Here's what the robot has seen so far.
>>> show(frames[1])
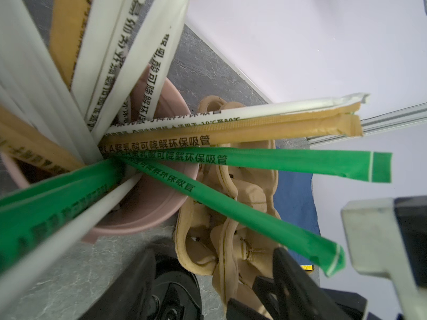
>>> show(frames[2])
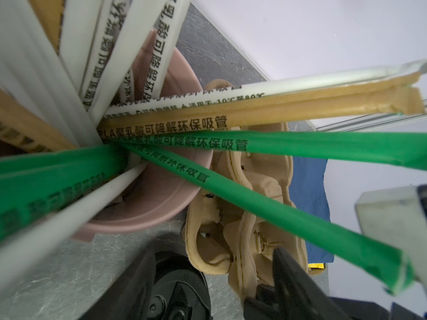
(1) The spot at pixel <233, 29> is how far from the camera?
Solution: 348 mm or so.
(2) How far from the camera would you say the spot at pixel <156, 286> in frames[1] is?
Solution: Somewhere near 169 mm.
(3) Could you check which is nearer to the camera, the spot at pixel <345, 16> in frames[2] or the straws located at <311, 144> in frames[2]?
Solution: Should be the straws located at <311, 144> in frames[2].
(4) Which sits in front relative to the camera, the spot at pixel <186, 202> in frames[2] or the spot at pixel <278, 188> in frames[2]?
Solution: That would be the spot at pixel <186, 202> in frames[2].
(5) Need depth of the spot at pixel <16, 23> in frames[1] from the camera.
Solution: Approximately 62 mm.
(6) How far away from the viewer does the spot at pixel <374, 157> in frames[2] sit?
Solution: The camera is 78 mm from the spot at pixel <374, 157> in frames[2].
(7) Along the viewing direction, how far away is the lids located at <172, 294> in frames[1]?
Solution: I'd estimate 176 mm.
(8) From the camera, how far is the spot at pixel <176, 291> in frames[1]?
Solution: Roughly 180 mm from the viewpoint.
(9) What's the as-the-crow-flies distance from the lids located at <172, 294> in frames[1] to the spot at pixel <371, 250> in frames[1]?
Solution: Looks like 168 mm.
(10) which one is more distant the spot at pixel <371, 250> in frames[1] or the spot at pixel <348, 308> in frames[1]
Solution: The spot at pixel <348, 308> in frames[1] is the more distant one.
